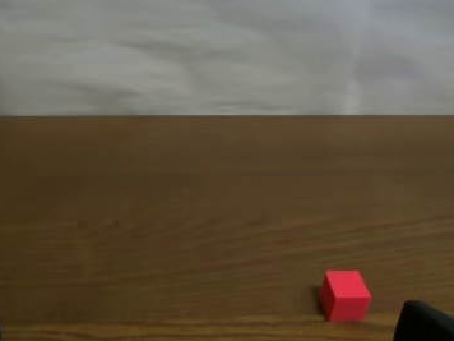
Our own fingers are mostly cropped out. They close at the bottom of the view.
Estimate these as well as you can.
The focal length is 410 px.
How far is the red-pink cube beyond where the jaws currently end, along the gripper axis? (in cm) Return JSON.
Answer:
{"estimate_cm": 16.6}
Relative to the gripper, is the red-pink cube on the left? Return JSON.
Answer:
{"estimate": false}
